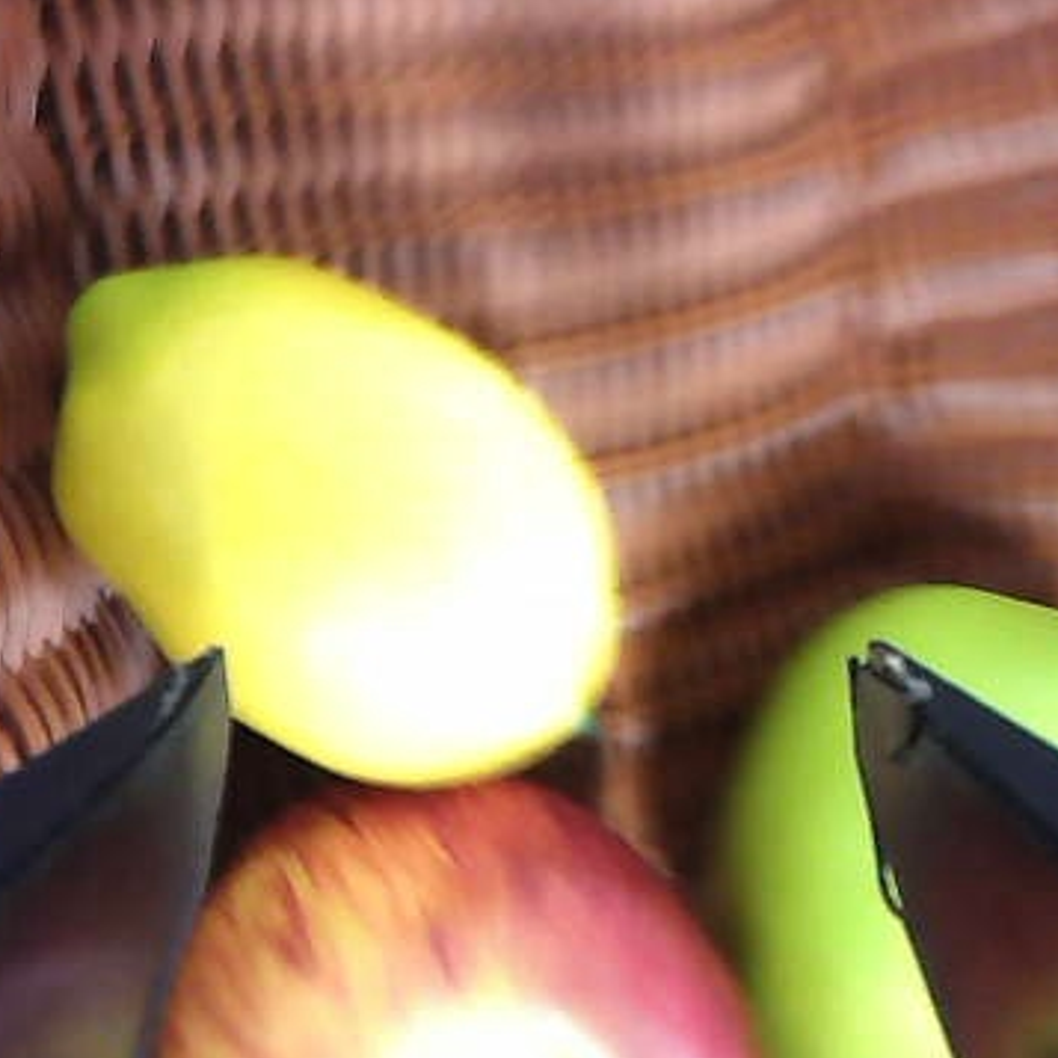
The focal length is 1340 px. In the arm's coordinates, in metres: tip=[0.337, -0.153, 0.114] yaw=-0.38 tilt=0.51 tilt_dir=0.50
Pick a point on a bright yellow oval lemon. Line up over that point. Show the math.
Bright yellow oval lemon: at (333, 523)
Where the gripper would land: (445, 676)
Offset right in the image ≈ -0.013 m
Offset up in the image ≈ 0.020 m
Image right, in the arm's axes = (cos(yaw), sin(yaw)) = (cos(-0.38), sin(-0.38)) = (0.929, -0.371)
Image up, in the arm's axes = (-sin(yaw), cos(yaw)) = (0.371, 0.929)
Move = offset right · image right + offset up · image up = -0.013 · (0.929, -0.371) + 0.020 · (0.371, 0.929) = (-0.005, 0.023) m
New position = tip + move = (0.337, -0.153) + (-0.005, 0.023) = (0.332, -0.130) m
Distance to move = √((-0.005)² + 0.023²) = 0.024 m
Lined up to begin with (within 0.02 m)? 0.024 ≥ 0.02, so no
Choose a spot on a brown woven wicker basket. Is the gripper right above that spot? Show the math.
Brown woven wicker basket: at (558, 93)
Where the gripper would land: (445, 676)
Offset right in the image ≈ 0.033 m
Offset up in the image ≈ 0.087 m
Image right, in the arm's axes = (cos(yaw), sin(yaw)) = (cos(-0.38), sin(-0.38)) = (0.929, -0.371)
Image up, in the arm's axes = (-sin(yaw), cos(yaw)) = (0.371, 0.929)
Move = offset right · image right + offset up · image up = 0.033 · (0.929, -0.371) + 0.087 · (0.371, 0.929) = (0.063, 0.069) m
New position = tip + move = (0.337, -0.153) + (0.063, 0.069) = (0.400, -0.084) m
Distance to move = √(0.063² + 0.069²) = 0.093 m
Lined up (within 0.02 m)? 0.093 ≥ 0.02, so no
